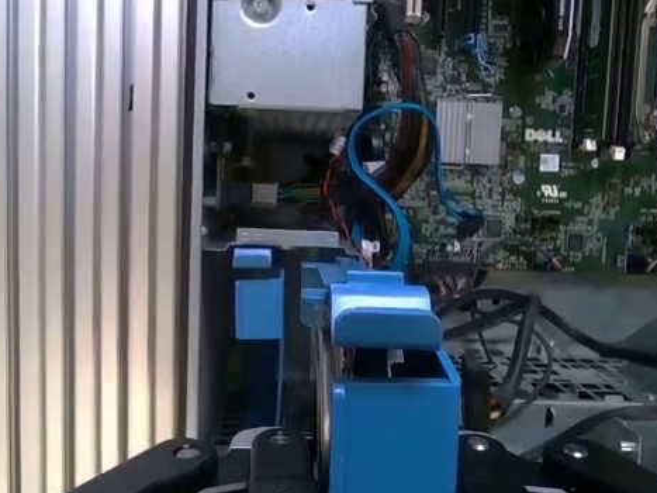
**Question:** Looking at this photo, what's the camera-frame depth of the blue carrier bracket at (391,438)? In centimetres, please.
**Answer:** 9.9 cm.

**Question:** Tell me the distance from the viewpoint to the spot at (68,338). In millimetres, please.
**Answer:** 392 mm.

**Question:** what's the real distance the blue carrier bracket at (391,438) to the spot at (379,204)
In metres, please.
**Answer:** 0.210 m.

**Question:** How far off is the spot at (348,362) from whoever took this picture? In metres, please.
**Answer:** 0.106 m.

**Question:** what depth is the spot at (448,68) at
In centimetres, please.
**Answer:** 36.5 cm.

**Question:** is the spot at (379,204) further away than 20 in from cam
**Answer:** No.

